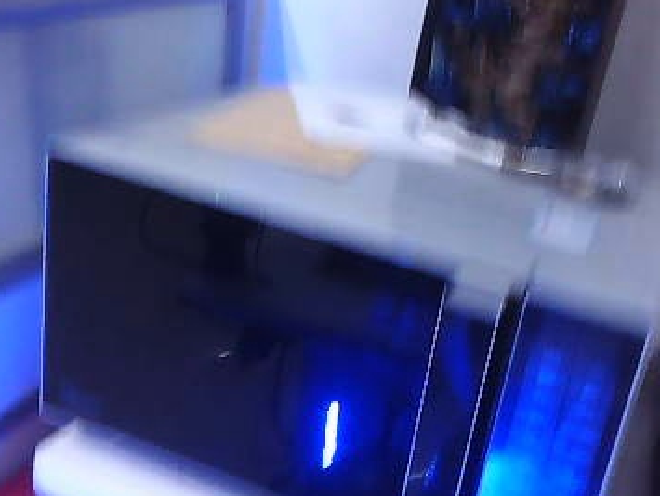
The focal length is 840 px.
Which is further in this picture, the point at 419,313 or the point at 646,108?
the point at 646,108

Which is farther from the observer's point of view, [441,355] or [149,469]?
[149,469]

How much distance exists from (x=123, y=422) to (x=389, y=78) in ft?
2.07

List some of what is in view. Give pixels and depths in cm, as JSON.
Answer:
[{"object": "microwave", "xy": [326, 353], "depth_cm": 60.7}]

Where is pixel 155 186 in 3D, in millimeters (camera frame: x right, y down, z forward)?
(-127, -45, 622)

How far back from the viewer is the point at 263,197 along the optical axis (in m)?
0.61

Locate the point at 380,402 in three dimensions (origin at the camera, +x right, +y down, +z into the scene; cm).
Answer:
(3.6, 10.9, 59.9)

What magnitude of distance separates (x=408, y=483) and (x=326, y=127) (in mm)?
353

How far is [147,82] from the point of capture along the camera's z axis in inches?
39.24

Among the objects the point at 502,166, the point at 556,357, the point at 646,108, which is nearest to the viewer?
the point at 556,357

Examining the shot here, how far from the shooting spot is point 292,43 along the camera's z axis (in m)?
1.20

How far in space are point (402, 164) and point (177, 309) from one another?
22.5 cm

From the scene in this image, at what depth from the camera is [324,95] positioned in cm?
89.0

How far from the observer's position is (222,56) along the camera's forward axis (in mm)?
1141

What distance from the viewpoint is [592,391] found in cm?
52.4

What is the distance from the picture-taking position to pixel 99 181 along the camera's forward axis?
63.9 centimetres

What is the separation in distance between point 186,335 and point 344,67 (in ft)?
2.05

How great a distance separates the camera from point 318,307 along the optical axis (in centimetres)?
59.7
